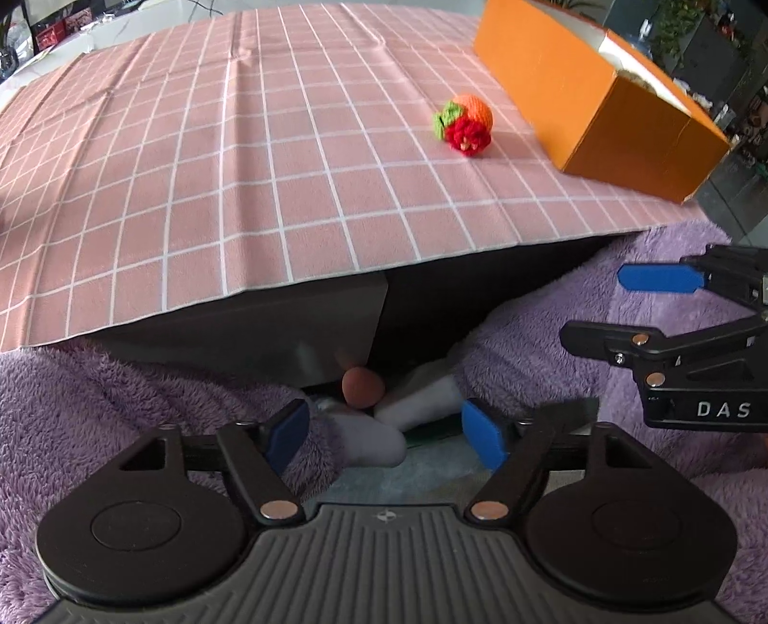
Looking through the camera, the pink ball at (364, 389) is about 43.2 centimetres away.
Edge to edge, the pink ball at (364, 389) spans 5.2 centimetres.
